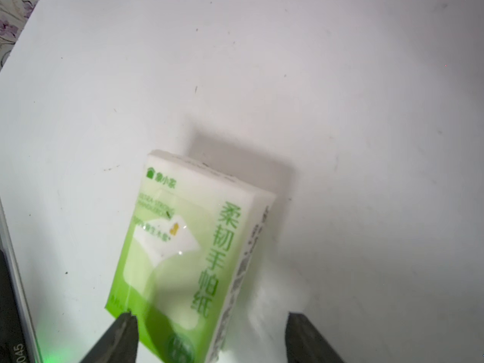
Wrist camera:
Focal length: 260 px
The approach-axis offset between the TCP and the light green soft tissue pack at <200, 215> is 14 mm.
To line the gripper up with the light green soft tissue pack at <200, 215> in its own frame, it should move 2 mm to the left and 37 mm up.
